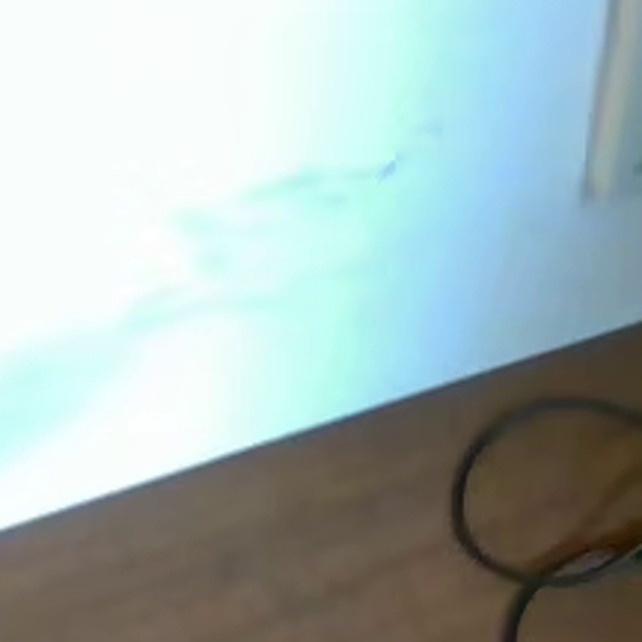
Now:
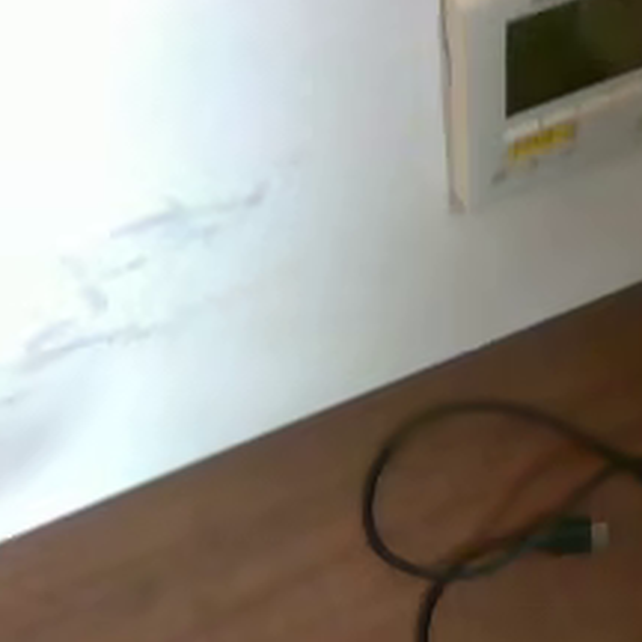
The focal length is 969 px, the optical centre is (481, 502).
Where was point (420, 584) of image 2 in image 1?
[510, 586]
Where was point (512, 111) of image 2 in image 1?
out of view
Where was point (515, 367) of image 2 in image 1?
[617, 364]
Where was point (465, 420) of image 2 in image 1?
[563, 417]
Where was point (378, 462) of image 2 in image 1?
[471, 453]
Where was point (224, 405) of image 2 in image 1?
[319, 382]
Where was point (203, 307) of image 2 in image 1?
[316, 279]
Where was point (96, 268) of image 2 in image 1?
[217, 230]
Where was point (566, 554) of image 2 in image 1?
out of view
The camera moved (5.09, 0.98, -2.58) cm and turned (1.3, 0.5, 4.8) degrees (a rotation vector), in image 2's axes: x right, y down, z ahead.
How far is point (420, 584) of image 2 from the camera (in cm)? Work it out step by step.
Same point in image 1: (510, 586)
Lens distortion: small
Without the rotation = (510, 586) rotated by (-1.3, -0.5, -4.8) degrees = (509, 606)
Shift in x = 509 - 420 = 89 px
Pixels from centre = 509 - 481 = 28 px
Depth = (focal length × move right - pixels from centre × move ahead) / shift = (969 × 5.09 - 28 × (-2.58)) / 89 = (4932.21 - (-72.24)) / 89 = 5004.45 / 89 = 56.2 cm
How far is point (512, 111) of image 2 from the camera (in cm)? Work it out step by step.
Same point in image 1: out of view, so can't triangulate
Depth ≈ 46.0 cm
